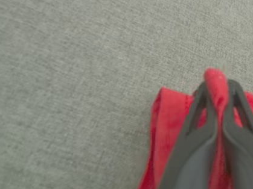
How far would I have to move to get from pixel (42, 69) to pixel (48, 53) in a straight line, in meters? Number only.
0.009
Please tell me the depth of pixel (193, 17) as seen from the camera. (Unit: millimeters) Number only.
190
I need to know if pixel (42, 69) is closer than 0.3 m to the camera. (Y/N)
Y.
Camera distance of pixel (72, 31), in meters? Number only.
0.163
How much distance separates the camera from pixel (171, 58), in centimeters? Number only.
16.8
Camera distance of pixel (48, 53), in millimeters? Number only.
153
